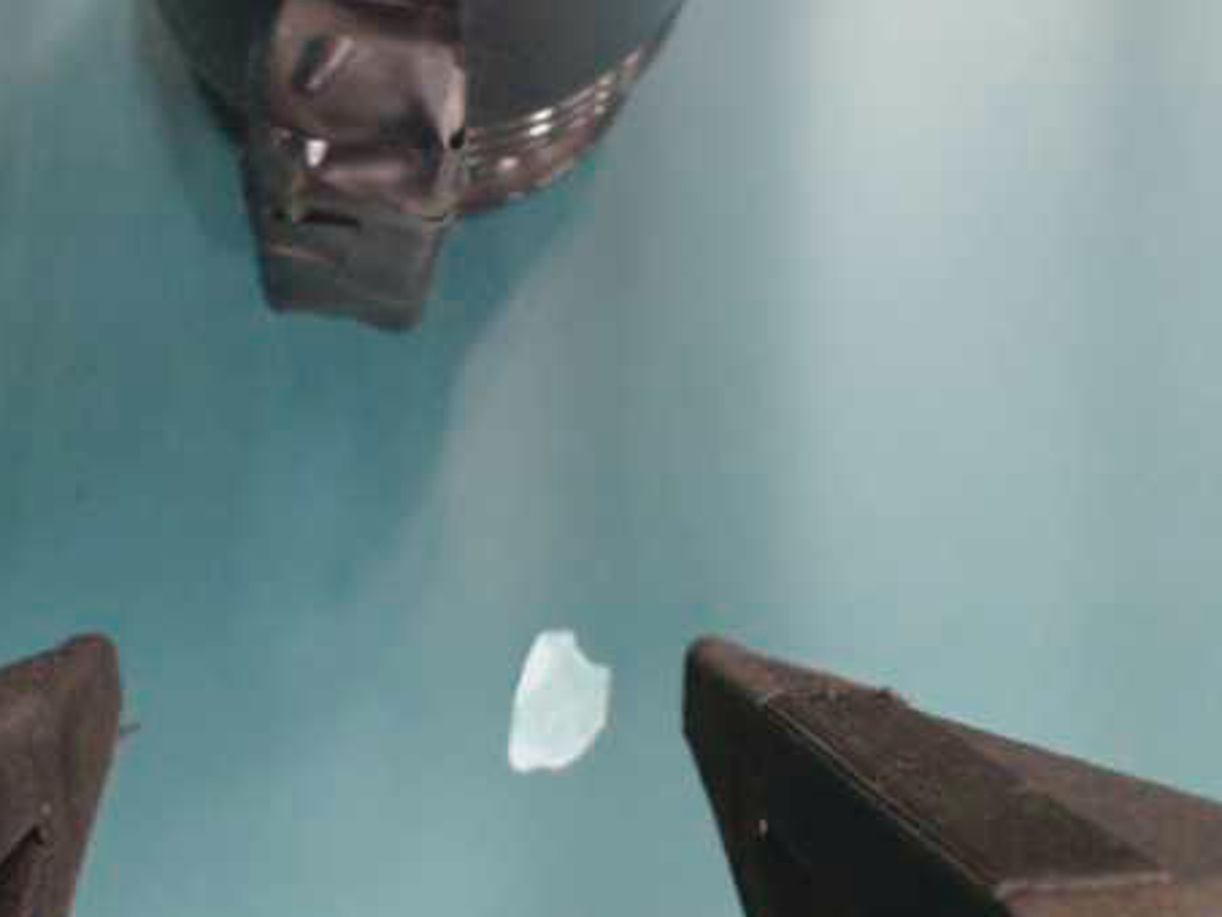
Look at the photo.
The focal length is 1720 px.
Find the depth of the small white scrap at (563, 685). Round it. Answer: Approx. 23 centimetres
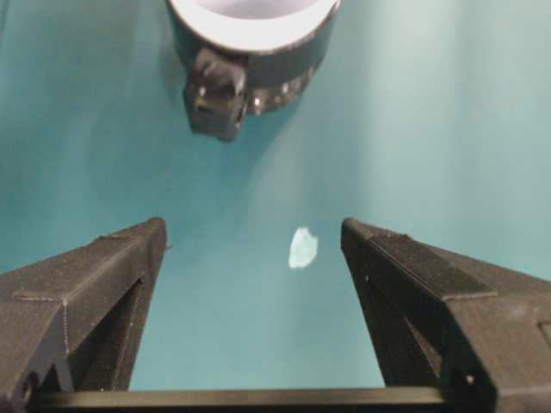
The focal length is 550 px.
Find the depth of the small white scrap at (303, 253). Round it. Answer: Approx. 25 centimetres
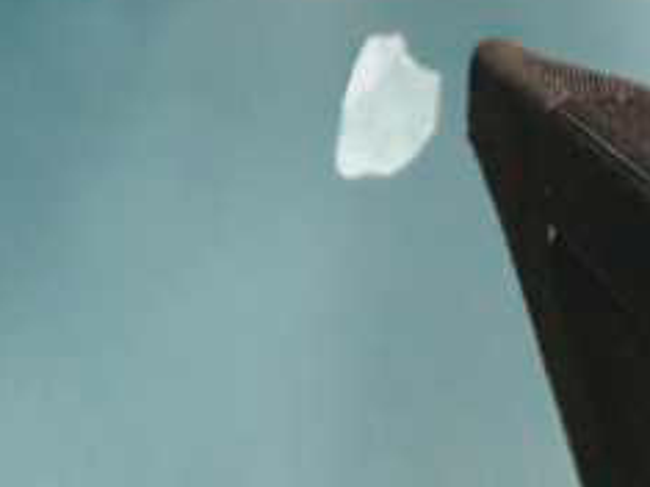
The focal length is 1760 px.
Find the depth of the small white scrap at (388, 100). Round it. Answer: Approx. 22 centimetres
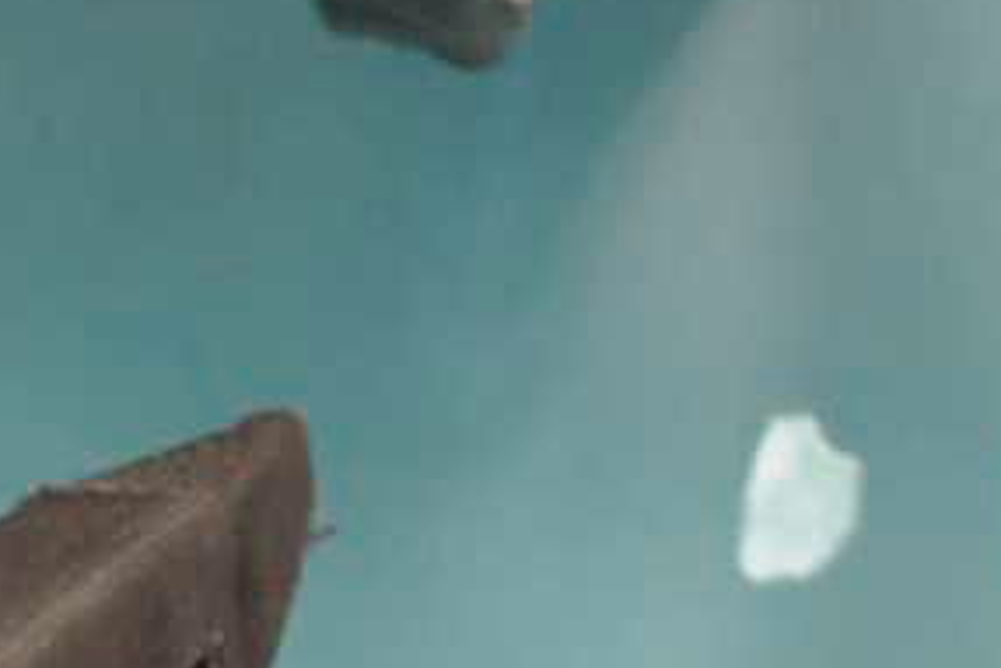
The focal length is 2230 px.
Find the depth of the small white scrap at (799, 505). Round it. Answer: Approx. 25 centimetres
